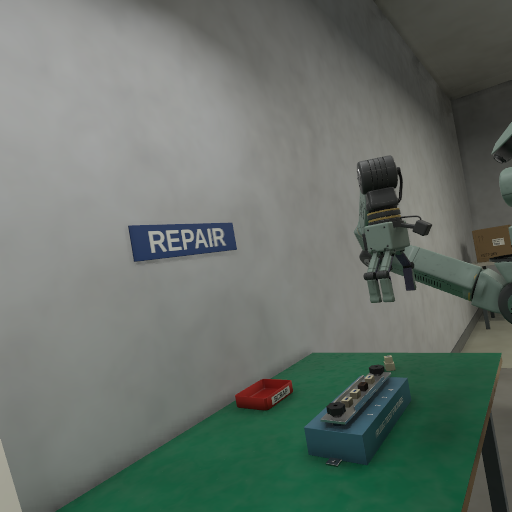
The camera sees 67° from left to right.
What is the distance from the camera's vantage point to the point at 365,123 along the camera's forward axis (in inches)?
99.17

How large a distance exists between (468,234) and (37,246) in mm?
5719

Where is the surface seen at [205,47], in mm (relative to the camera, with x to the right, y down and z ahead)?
(-168, -695, 1298)

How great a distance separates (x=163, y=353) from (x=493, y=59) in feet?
17.899

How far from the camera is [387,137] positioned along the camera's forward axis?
9.446 ft

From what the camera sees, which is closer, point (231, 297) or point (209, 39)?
point (231, 297)

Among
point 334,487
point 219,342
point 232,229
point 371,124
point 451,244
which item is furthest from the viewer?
point 451,244

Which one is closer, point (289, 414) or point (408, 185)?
point (289, 414)

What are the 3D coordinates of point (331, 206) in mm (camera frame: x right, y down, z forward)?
(371, -243, 1913)

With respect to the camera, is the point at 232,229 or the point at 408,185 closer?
the point at 232,229

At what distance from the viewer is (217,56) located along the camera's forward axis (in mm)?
1344

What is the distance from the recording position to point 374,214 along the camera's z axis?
2.493ft

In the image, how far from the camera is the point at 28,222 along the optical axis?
767 mm

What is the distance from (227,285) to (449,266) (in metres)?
0.623

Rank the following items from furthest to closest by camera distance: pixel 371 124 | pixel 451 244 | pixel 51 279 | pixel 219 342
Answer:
pixel 451 244
pixel 371 124
pixel 219 342
pixel 51 279

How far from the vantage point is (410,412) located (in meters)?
0.870

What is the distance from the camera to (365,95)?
2605 millimetres

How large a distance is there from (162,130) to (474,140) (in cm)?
599.5

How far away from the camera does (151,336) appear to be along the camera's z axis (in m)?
0.958

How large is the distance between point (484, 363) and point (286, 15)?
168.0 centimetres

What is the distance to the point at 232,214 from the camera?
128.3cm

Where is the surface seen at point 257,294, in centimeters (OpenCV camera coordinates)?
(0.5, 13.1, 132.8)

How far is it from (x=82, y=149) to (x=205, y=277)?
468mm
